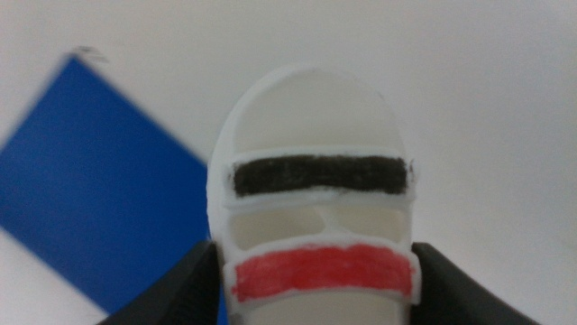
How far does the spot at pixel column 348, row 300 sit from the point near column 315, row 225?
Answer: Approx. 1.8 cm
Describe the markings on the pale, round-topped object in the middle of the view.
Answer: one black and one red band
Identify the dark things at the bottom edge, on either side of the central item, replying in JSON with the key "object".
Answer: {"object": "gripper fingers"}
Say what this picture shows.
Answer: A blurry close-up shows a pale, round-topped item between dark gripper fingers, with a flat blue shape lying on a light grey surface behind it.
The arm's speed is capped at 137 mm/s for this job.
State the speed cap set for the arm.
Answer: 137 mm/s
